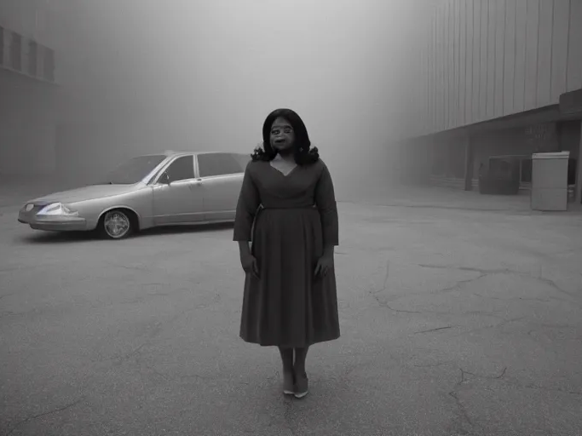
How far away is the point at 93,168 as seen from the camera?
166 ft

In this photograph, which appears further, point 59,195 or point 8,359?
point 59,195

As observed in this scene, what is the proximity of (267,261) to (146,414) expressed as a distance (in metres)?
0.99

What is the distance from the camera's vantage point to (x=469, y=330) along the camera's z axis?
153 inches

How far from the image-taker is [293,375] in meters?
2.84

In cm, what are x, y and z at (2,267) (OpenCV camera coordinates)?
(-363, 63, 639)

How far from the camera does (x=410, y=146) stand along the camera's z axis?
1531 inches

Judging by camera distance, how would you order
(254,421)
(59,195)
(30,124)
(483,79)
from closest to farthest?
(254,421), (59,195), (483,79), (30,124)

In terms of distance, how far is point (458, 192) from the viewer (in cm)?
2342

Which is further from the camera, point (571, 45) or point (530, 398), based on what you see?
point (571, 45)

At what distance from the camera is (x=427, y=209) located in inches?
568

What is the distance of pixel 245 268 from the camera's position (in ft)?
8.79

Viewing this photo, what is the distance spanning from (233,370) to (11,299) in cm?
288

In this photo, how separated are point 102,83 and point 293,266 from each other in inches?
2157

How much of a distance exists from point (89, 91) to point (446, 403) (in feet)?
175

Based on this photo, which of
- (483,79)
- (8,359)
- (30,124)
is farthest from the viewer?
(30,124)

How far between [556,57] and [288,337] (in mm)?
16580

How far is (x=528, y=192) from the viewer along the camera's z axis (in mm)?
20428

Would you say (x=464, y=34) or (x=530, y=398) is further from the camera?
(x=464, y=34)

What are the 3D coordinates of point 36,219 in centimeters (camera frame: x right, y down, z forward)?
(-417, 2, 833)

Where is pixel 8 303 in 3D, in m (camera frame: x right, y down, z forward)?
(-2.63, 0.80, 4.73)

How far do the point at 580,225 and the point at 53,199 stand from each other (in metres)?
9.91

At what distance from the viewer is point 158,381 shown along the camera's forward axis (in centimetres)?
302
